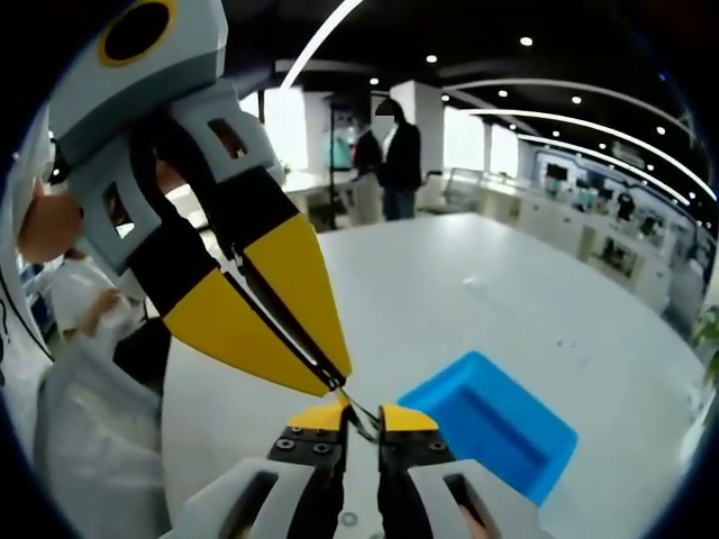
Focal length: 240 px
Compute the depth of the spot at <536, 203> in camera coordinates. 186.3cm.
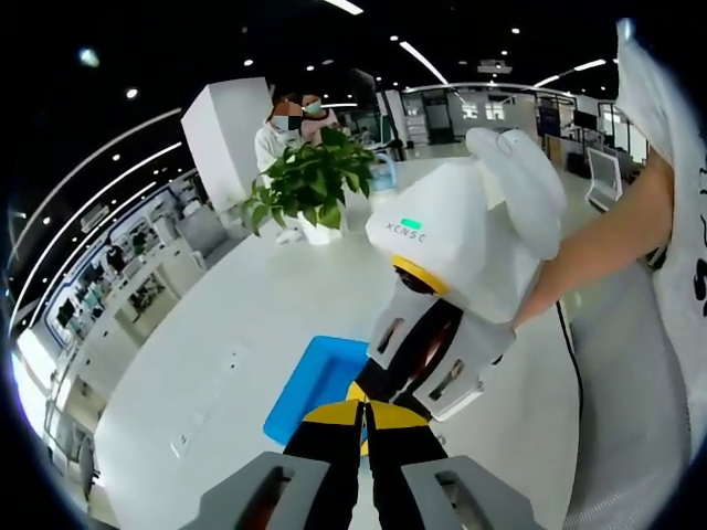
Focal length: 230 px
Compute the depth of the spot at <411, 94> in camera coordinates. 395.2cm.
